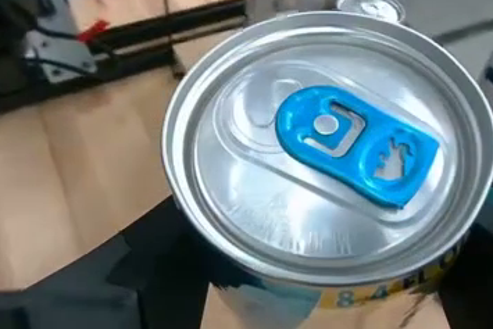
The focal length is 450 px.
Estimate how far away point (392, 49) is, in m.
0.079
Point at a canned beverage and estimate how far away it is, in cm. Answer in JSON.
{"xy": [332, 160], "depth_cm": 6.6}
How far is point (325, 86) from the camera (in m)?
0.074
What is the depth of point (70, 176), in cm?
42.6
